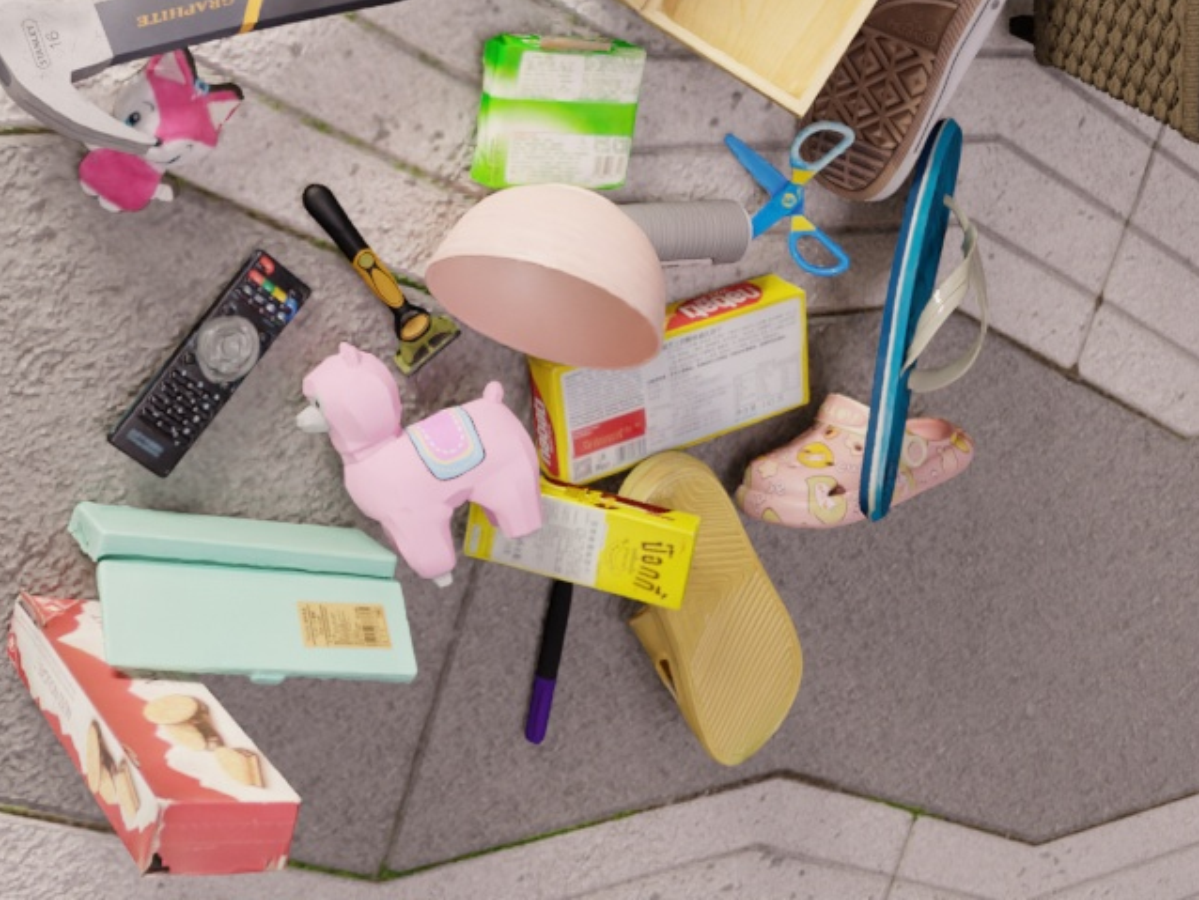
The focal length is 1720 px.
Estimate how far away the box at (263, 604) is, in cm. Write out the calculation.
Edges: (95, 585), (406, 613)
Actual size across the view ≈ 18.2 cm
Size in pixels = √((406 - 95)² + (613 - 585)²) = 312 px
Distance = focal length × actual size / size in pixels = 1720 × 18.2 / 312 = 100.3 cm
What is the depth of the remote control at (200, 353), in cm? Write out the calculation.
Edges: (286, 267), (132, 459)
Actual size across the view ≈ 14.5 cm
Size in pixels = √((286 - 132)² + (459 - 267)²) = 246 px
Distance = focal length × actual size / size in pixels = 1720 × 14.5 / 246 = 101.4 cm
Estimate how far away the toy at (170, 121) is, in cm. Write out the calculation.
Edges: (193, 57), (93, 199)
Actual size across the view ≈ 9.5 cm
Size in pixels = √((193 - 93)² + (199 - 57)²) = 174 px
Distance = focal length × actual size / size in pixels = 1720 × 9.5 / 174 = 93.9 cm
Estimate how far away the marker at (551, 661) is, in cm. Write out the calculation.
Edges: (563, 580), (531, 743)
Actual size across the view ≈ 11.7 cm
Size in pixels = √((563 - 531)² + (743 - 580)²) = 166 px
Distance = focal length × actual size / size in pixels = 1720 × 11.7 / 166 = 121.2 cm
